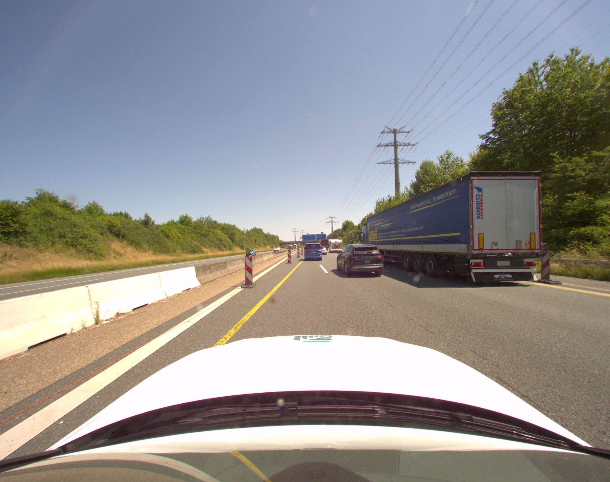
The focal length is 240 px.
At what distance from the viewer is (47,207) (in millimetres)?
29752

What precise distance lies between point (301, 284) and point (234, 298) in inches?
124

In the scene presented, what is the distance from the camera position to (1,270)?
20.6 m

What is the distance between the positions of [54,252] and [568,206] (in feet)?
145

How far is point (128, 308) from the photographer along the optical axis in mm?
6011

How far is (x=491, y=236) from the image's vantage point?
7.85 meters

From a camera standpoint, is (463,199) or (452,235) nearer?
(463,199)

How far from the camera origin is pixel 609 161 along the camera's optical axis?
40.8ft

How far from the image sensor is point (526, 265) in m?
8.11

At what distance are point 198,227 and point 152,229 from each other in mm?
24264

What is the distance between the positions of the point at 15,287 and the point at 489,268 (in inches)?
993

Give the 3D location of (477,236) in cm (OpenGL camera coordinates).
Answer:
(587, 15, -808)

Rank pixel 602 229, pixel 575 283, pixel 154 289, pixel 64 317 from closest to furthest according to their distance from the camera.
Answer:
pixel 64 317 → pixel 154 289 → pixel 575 283 → pixel 602 229

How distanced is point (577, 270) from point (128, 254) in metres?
46.9

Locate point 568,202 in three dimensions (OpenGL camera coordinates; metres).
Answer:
(14.86, 2.14, -13.32)

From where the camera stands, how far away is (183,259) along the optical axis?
142ft

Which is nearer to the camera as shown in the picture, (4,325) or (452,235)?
(4,325)

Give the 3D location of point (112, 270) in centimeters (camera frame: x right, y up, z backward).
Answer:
(-2094, -322, -2680)

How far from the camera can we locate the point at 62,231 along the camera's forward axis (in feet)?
95.3

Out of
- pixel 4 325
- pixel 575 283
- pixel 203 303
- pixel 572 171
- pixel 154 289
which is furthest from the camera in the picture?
pixel 572 171

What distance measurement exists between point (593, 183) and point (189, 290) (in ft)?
72.0

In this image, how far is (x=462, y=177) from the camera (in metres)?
8.77

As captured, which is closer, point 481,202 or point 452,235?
point 481,202
